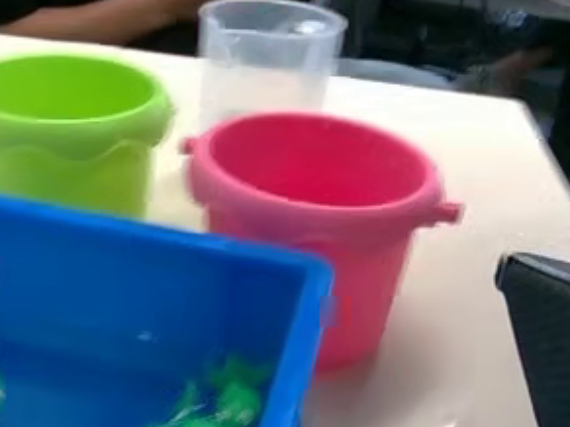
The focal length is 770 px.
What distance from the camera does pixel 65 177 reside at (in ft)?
1.16

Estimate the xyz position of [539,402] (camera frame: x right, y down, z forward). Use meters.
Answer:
(0.029, 0.022, 0.091)

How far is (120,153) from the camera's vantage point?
14.20 inches

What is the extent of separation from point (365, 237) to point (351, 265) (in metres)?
0.01

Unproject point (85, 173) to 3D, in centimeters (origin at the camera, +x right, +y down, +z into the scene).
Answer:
(-9.4, -1.9, 35.6)

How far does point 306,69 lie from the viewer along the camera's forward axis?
1.304 ft

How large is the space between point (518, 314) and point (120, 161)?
0.29 metres

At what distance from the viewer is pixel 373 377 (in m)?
0.34

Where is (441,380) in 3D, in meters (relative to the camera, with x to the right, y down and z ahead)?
(0.069, 0.074, 0.348)

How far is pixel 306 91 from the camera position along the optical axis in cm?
41.6

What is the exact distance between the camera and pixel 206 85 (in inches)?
16.78

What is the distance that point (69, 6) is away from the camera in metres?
0.98

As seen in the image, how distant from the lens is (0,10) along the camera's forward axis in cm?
93.3

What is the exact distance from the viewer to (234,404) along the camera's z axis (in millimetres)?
277
